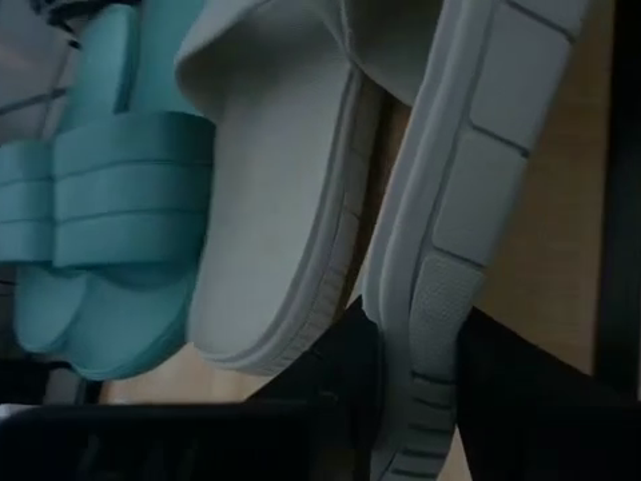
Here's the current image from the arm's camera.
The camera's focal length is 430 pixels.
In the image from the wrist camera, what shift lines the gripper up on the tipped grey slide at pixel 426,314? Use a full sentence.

In the plane at right angles to the fingers, the tool must move to align with the tipped grey slide at pixel 426,314 by 0.001 meters right and 0.015 meters up.

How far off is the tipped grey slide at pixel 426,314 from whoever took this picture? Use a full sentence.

From the lens, the tipped grey slide at pixel 426,314 is about 0.083 meters away.

